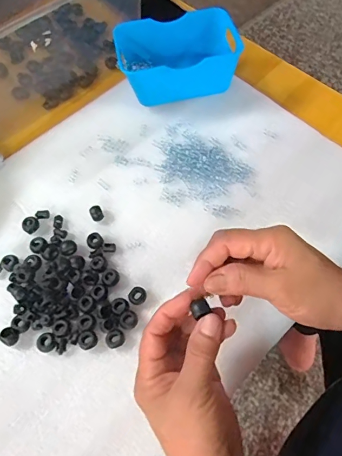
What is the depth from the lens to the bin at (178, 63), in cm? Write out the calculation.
Edges: (119, 68), (244, 45)
Actual size parallel to the image plane ≈ 16.3 cm
Size in the image = sqrt((244 - 119)^2 + (68 - 45)^2) = 127 px
Focal length ≈ 400 px
Distance = focal length * actual size / size in the image = 400 * 16.3 / 127 = 51.3 cm
